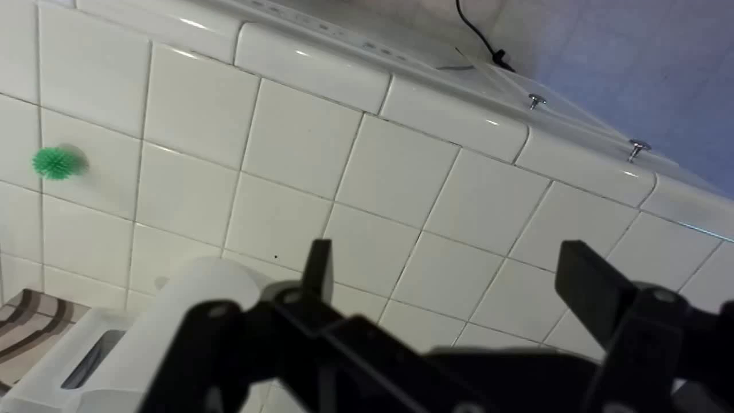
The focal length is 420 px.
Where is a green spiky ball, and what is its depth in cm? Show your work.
Position in the image: (57, 162)
Endpoints: (58, 147), (58, 179)
Size in the image = 179 - 147 = 32 px
True size: about 3.6 cm
Depth = focal length * true size / size in the image = 420 * 3.6 / 32 = 47.2 cm
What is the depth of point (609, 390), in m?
0.07
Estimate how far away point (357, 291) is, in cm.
55.3
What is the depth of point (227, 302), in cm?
11.3
